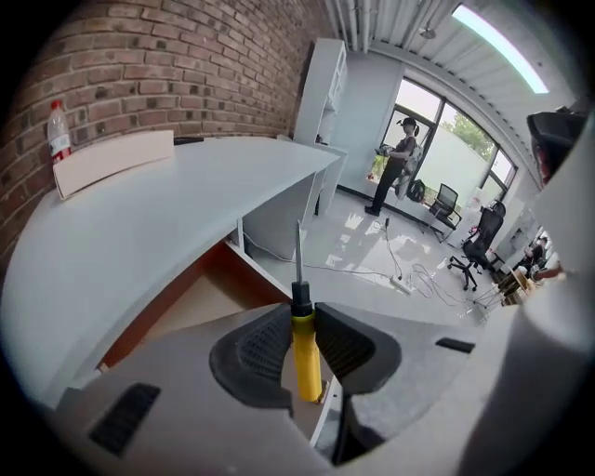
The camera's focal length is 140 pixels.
farther from camera (the person seen at column 399, row 168 vs the drawer seen at column 191, row 300):
the person
the spot at pixel column 186, row 186 distance from lens:
146 mm
the screwdriver seen at column 306, row 349/the spot at pixel column 381, row 241 farther from lens:
the spot at pixel column 381, row 241
true distance the screwdriver seen at column 306, row 349 to the person seen at column 399, row 168:
2466 mm
